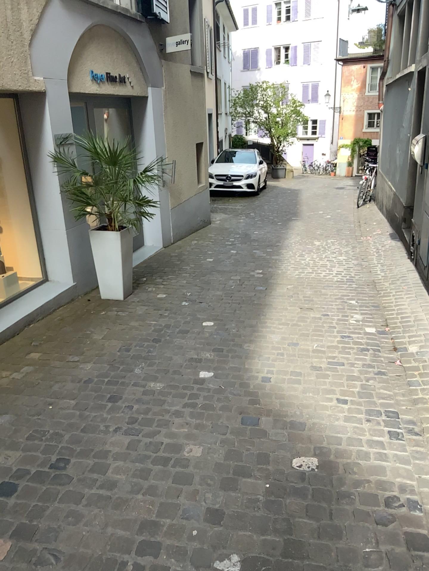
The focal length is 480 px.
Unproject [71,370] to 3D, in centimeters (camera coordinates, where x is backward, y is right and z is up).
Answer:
(-323, -96, -62)

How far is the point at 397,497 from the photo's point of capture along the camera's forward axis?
81.9 inches

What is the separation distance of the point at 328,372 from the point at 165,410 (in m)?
1.13

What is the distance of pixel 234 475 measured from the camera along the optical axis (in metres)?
2.22

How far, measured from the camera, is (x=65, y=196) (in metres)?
4.50

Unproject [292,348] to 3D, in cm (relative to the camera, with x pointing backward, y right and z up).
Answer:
(-356, 59, -51)

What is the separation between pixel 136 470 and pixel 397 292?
3337 millimetres

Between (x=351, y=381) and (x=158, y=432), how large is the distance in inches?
50.8

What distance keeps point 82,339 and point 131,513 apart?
1.94m

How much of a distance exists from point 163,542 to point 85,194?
3368 millimetres

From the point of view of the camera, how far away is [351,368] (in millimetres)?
3232

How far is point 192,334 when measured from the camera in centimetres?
382

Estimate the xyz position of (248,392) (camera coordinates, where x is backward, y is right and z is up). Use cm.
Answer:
(-294, 21, -70)

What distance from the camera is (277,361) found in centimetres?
335

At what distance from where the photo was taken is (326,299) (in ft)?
15.0

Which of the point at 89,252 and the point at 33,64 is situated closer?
the point at 33,64

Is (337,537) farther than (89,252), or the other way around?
(89,252)

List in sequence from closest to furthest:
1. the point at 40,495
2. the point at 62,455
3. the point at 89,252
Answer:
the point at 40,495, the point at 62,455, the point at 89,252

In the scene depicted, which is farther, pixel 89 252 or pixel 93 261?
pixel 89 252

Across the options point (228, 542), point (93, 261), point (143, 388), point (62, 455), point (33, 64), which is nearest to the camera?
point (228, 542)

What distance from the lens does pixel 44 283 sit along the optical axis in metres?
4.65

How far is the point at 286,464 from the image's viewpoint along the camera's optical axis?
90.3 inches

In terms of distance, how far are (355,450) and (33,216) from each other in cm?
359
